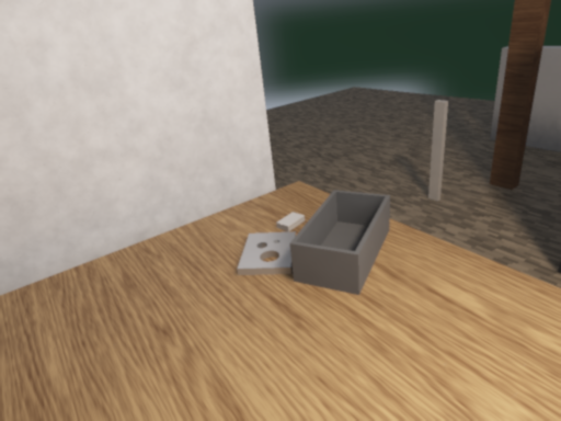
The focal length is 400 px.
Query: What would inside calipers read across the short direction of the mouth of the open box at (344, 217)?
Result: 10.4 cm
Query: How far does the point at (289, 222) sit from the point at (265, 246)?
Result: 9.5 cm
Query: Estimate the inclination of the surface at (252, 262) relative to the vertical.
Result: 89°
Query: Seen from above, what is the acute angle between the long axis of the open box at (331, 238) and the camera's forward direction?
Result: 29°
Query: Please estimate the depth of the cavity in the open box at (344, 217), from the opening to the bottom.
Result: 7.2 cm
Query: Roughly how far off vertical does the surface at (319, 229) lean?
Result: 0°
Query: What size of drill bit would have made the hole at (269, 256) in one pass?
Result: 3.9 cm
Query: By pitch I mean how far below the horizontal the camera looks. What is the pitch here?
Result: 26°
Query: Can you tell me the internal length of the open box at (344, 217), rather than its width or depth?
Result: 21.1 cm
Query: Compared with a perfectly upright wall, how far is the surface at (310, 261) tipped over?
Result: 0°
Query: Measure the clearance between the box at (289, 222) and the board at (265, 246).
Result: 2.5 cm
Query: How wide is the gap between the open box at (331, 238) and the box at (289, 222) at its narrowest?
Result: 7.0 cm
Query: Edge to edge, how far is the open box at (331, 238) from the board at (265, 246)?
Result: 1.3 cm
